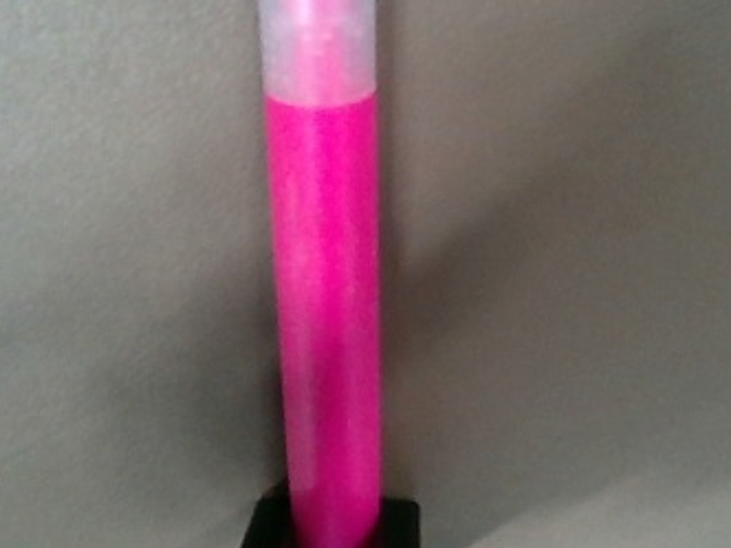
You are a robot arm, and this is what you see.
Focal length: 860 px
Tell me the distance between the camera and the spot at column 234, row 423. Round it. 15 centimetres.
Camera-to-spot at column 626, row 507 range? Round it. 15 centimetres.
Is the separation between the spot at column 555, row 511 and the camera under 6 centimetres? No.
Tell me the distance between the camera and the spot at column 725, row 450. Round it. 15 centimetres.
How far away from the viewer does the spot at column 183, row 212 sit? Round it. 13 centimetres.
